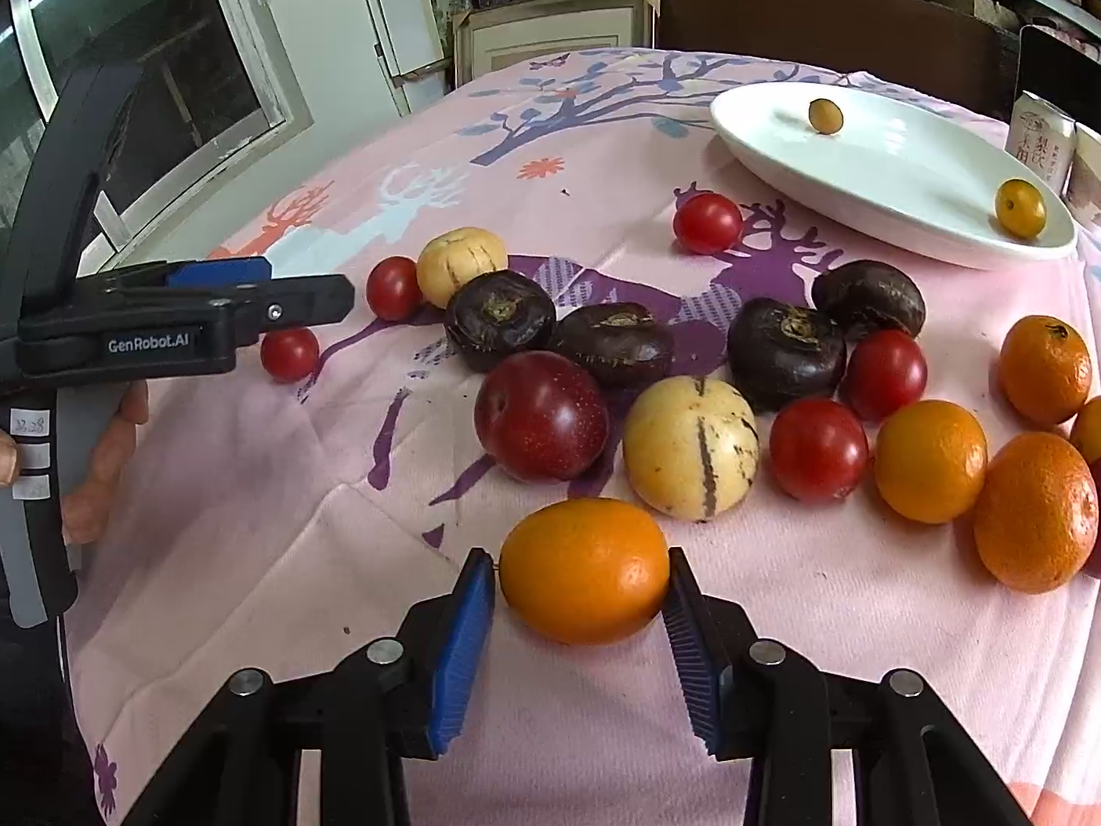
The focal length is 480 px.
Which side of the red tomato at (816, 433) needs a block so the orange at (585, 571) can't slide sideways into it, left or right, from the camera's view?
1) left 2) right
1
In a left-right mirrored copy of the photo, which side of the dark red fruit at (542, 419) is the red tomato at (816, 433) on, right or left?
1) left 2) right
1
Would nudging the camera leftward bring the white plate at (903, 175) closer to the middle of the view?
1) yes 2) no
2
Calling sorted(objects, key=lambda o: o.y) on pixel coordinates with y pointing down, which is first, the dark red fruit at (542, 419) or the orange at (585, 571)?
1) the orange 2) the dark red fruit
2
